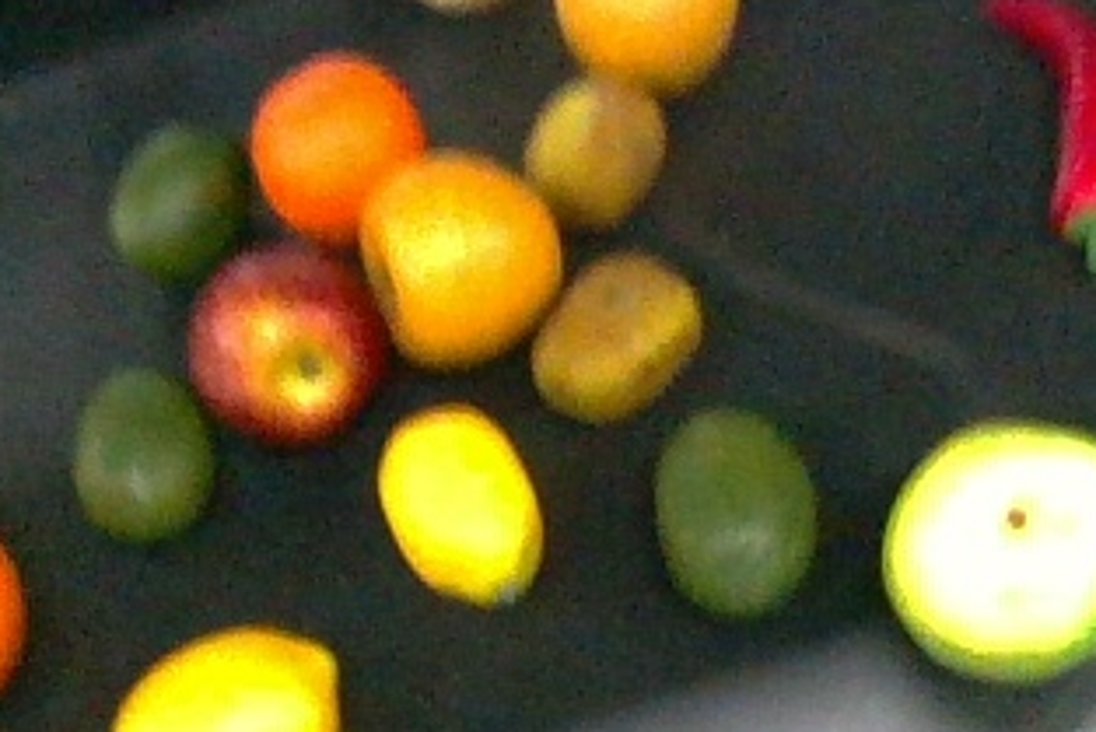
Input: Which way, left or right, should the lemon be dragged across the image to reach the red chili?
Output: Right
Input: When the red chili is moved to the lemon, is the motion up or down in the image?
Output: Down
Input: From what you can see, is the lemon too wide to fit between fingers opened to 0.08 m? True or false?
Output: False
